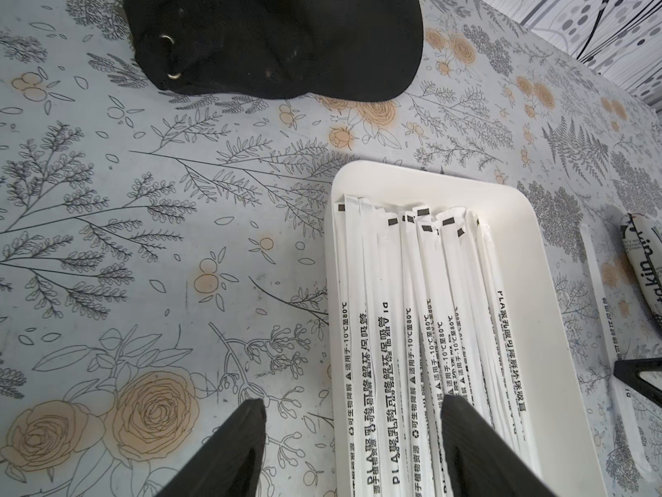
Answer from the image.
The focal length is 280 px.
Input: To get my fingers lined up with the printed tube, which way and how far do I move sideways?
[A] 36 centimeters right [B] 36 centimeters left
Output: A
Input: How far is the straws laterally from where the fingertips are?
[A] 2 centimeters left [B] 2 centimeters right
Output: B
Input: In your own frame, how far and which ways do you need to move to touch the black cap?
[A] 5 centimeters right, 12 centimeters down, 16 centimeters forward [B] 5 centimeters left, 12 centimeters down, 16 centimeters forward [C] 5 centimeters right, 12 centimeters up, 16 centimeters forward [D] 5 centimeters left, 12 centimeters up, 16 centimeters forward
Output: D
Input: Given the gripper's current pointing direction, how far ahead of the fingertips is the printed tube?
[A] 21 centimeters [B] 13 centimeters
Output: A
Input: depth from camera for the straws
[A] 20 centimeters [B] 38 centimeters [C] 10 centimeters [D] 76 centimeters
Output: A
